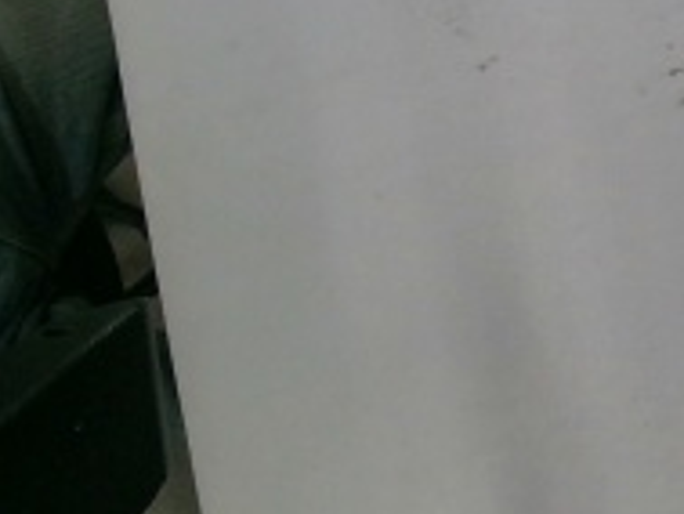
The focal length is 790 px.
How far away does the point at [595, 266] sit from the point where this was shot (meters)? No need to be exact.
Estimated at 0.24 meters.
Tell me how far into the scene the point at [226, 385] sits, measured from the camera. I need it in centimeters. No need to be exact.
Roughly 26 centimeters.
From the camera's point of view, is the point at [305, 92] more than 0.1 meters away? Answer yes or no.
yes
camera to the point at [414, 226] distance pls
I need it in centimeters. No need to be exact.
26 centimeters.
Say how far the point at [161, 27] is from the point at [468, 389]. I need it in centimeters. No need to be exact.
Estimated: 16 centimeters.
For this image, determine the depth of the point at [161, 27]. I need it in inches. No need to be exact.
It's 11 inches away.
